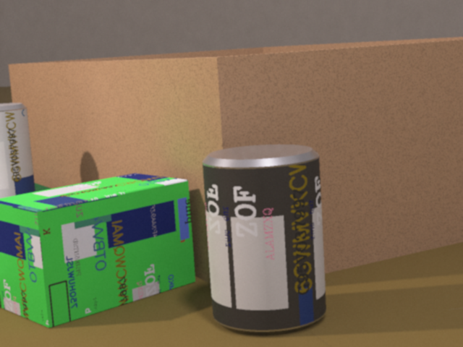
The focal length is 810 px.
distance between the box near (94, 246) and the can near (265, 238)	13 centimetres
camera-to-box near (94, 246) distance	55 centimetres
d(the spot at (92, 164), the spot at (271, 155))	37 centimetres
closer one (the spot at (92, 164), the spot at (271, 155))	the spot at (271, 155)
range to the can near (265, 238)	48 centimetres
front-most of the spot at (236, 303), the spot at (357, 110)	the spot at (236, 303)
